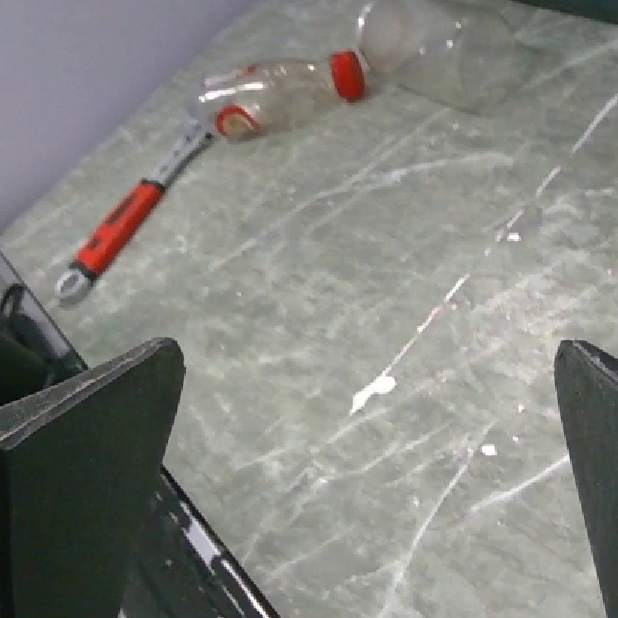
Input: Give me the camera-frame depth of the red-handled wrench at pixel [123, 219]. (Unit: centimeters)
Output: 58.4 cm
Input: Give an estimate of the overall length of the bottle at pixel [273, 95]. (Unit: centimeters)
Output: 15.9 cm
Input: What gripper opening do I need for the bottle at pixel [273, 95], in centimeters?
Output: 5.9 cm
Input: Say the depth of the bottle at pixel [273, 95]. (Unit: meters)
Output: 0.569 m
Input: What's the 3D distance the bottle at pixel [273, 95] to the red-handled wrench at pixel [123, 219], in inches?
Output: 6.9 in
